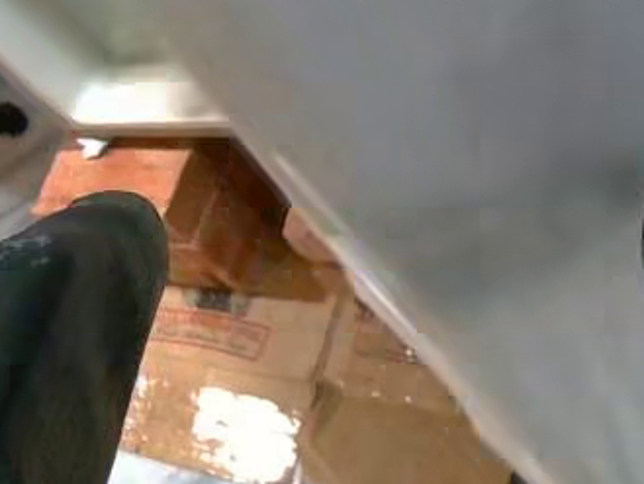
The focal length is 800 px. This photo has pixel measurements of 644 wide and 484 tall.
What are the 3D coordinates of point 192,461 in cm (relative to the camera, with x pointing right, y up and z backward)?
(-14.3, -24.3, -92.4)

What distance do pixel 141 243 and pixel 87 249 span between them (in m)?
0.013

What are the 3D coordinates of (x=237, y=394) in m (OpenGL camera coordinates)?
(-0.095, -0.172, -0.935)

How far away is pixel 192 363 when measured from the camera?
0.980 metres

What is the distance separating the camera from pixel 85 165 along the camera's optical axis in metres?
0.942

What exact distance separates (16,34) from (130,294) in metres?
0.822

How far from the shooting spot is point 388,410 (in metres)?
0.843

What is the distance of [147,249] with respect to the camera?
9.5 centimetres

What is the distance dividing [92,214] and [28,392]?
1.11 inches

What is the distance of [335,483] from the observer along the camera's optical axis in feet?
2.757

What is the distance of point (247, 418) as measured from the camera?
91.7 centimetres

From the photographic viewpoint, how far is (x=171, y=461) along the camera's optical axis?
3.073ft

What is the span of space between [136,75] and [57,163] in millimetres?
155

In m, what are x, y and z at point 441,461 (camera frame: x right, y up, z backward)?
(0.116, -0.212, -0.794)

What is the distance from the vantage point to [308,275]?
3.185 ft

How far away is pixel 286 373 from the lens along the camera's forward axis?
3.025ft
